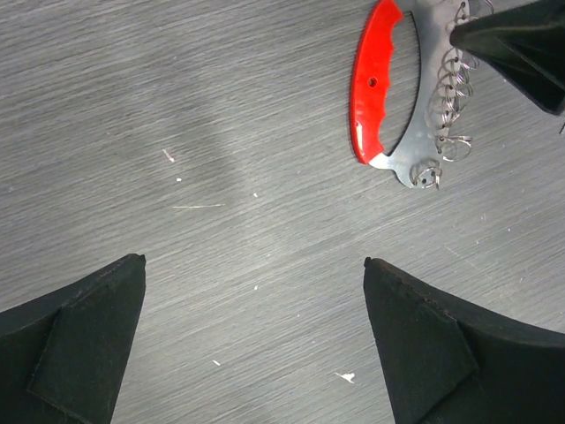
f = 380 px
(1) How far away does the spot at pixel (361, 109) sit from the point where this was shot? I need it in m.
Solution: 0.283 m.
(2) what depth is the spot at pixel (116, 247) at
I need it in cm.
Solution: 25.7 cm or so.
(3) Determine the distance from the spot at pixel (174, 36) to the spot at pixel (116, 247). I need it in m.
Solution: Looks like 0.145 m.
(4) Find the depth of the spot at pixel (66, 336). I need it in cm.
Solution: Looks like 8.5 cm.
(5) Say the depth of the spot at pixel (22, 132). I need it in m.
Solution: Roughly 0.225 m from the viewpoint.
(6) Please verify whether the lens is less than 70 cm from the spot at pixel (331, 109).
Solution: yep
